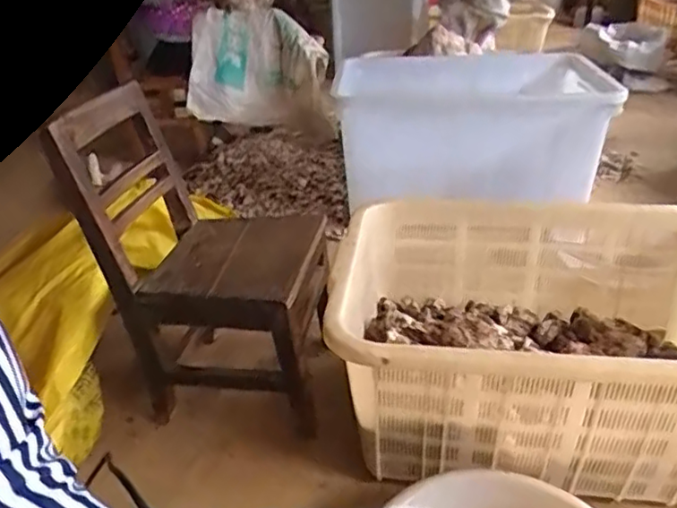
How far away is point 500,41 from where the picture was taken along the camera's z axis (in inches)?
106.59

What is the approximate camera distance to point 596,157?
1455mm

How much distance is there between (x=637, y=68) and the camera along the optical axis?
2.276 m

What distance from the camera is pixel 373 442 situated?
840mm

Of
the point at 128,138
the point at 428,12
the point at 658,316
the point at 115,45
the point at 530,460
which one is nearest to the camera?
the point at 530,460

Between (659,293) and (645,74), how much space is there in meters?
1.483

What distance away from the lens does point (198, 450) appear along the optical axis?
1011 millimetres

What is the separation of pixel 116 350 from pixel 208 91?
42.20 inches

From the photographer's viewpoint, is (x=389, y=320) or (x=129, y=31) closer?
(x=389, y=320)

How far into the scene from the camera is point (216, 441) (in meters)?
1.008

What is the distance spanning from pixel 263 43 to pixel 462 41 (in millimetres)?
644

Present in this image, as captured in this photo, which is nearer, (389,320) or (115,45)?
(389,320)

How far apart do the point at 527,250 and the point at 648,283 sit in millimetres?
227

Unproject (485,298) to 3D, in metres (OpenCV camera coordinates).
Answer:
(0.270, 0.082, 1.117)

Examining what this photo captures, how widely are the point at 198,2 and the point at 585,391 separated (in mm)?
1620

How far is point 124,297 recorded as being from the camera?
2.977 feet

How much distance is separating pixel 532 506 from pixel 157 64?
1.651m

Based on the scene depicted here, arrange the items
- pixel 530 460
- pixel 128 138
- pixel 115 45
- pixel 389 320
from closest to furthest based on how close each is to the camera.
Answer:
1. pixel 530 460
2. pixel 389 320
3. pixel 128 138
4. pixel 115 45

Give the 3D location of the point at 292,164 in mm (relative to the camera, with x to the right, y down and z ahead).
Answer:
(-139, -269, 1836)

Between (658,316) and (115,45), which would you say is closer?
(658,316)

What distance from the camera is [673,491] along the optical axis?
0.807 m

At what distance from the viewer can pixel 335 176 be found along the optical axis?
1814 mm

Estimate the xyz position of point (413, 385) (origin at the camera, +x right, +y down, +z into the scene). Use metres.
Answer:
(0.096, 0.170, 0.784)
